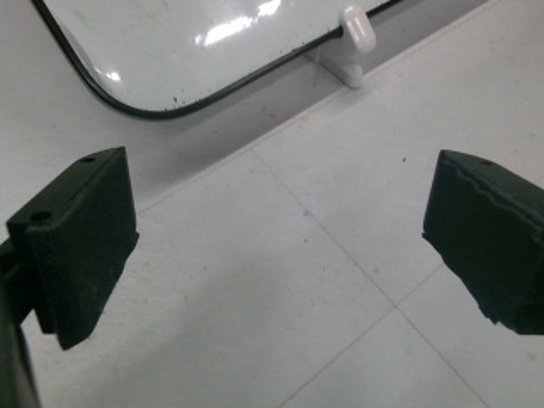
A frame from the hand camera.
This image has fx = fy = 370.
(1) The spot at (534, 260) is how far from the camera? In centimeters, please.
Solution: approximately 6.9 cm
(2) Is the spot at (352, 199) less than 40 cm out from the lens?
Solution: yes
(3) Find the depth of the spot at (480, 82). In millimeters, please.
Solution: approximately 200 mm
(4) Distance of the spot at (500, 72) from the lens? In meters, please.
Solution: approximately 0.204 m
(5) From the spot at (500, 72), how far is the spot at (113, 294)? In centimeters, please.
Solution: approximately 22.3 cm
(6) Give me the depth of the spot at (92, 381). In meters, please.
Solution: approximately 0.120 m
